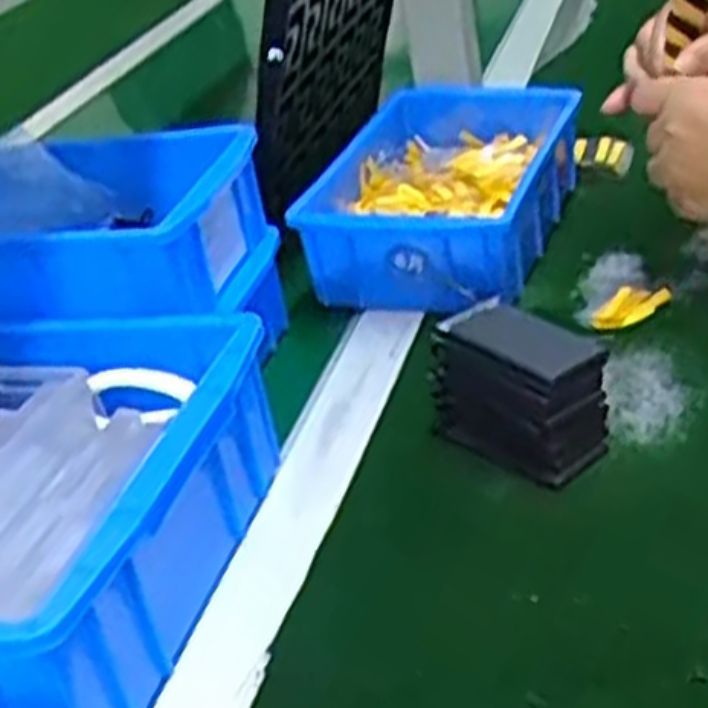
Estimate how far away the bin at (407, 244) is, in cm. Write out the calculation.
Endpoints: (287, 209), (563, 209)
Actual size ~ 17.8 cm
Size in pixels = 563 - 287 = 276 px
Focal length ~ 1170 px
Depth = focal length * actual size / size in pixels = 1170 * 17.8 / 276 = 75.5 cm
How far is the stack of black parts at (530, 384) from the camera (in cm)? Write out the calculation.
Endpoints: (519, 308), (519, 475)
Actual size ~ 8.0 cm
Size in pixels = 475 - 308 = 167 px
Depth = focal length * actual size / size in pixels = 1170 * 8.0 / 167 = 56.0 cm
